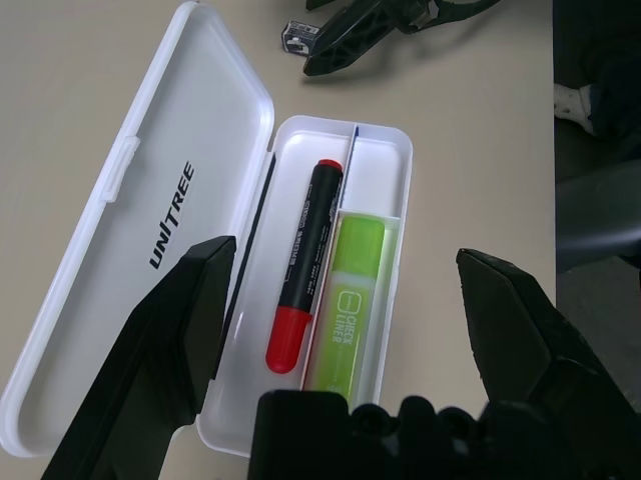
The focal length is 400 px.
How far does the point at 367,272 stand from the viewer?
210mm

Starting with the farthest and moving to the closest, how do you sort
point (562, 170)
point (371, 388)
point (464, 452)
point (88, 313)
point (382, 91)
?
point (562, 170), point (382, 91), point (371, 388), point (88, 313), point (464, 452)

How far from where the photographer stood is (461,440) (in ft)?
0.202

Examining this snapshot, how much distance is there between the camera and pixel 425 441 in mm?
60

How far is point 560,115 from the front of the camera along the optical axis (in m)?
1.235

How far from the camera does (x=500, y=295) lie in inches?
3.75

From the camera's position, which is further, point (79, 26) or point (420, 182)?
point (79, 26)

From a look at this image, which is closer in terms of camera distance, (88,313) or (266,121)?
(88,313)

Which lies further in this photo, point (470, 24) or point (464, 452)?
point (470, 24)

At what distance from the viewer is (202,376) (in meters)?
0.093

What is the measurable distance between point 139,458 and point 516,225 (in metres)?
0.228

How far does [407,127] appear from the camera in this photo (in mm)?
265

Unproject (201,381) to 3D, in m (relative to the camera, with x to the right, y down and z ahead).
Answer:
(-0.027, 0.032, 0.092)

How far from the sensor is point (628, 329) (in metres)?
0.930

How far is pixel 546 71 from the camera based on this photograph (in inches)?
10.98

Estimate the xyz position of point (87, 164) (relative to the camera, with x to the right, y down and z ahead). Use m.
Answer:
(-0.159, -0.053, 0.270)

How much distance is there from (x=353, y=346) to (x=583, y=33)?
65.96 inches

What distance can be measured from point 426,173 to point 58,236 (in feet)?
0.777

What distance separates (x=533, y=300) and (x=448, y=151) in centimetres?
18.8

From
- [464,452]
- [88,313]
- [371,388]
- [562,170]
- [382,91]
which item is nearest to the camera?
[464,452]

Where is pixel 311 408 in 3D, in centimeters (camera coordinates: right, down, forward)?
(-0.1, 2.7, 6.4)

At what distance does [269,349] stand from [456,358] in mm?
98

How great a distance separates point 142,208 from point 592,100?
4.588ft
